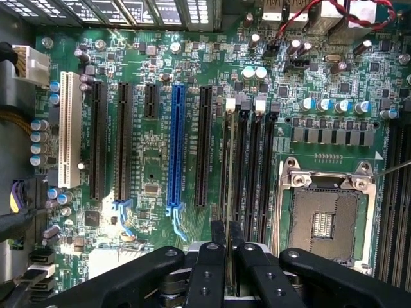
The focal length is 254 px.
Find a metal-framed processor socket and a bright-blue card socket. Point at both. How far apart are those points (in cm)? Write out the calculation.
Metal-framed processor socket: pixel (324, 215), depth ≈ 19.4 cm
Bright-blue card socket: pixel (175, 148), depth ≈ 18.7 cm
Offset across the image ≈ 12.5 cm
Depth offset = 19.4 − 18.7 = 0.7 cm
Distance = √(offset across the image² + depth offset²) = √(12.5² + 0.7²) = 12.5 cm
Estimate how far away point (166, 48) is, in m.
0.191
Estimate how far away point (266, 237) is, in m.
0.196
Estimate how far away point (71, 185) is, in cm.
18.7
